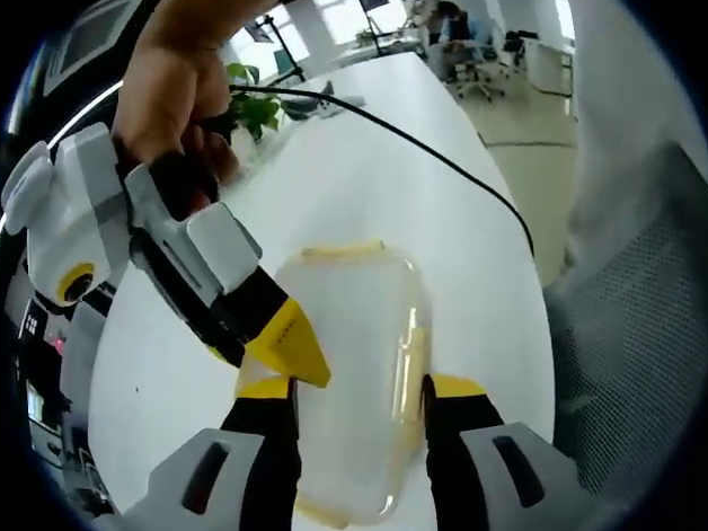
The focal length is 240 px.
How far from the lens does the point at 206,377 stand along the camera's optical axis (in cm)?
23.7

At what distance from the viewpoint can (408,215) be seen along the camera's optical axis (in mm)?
265

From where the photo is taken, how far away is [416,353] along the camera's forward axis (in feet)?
0.405

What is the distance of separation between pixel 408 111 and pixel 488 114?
2.041 meters

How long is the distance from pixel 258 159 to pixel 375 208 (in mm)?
400

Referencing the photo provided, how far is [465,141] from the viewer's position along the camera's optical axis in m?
0.313

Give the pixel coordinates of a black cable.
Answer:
[445, 161]

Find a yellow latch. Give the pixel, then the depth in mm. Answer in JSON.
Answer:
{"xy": [344, 251], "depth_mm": 265}

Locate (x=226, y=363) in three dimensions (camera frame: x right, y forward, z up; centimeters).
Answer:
(-15.4, 24.0, -11.7)

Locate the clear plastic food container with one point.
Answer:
(351, 366)

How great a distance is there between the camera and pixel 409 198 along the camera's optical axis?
0.280 m

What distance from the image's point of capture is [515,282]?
0.587ft

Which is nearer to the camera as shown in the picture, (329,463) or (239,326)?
(239,326)

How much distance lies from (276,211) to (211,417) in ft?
1.047

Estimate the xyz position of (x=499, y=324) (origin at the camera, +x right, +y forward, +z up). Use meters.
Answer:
(0.120, 0.166, -0.048)

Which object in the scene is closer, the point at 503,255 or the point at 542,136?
the point at 503,255

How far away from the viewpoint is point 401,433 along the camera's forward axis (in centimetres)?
14.7

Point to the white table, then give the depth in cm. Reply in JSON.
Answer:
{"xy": [364, 175], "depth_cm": 34.0}

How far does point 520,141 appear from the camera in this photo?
1.358m

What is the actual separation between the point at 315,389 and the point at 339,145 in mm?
419
